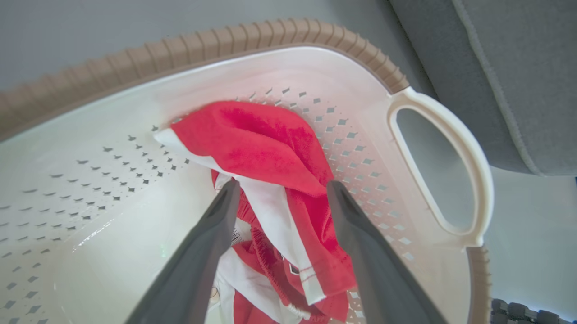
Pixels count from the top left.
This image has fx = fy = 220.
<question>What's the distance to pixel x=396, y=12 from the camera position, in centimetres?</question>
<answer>27.8 centimetres or so.</answer>
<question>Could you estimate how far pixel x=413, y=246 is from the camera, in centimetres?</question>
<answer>Close to 15.6 centimetres.</answer>
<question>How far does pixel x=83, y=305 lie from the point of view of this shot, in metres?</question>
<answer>Maybe 0.174 metres.</answer>
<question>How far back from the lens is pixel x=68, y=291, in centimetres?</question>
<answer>It's 17.0 centimetres away.</answer>
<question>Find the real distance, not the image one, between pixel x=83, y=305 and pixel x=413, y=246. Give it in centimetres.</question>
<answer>I get 27.0 centimetres.</answer>
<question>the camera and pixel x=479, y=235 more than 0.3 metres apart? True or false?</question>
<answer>false</answer>
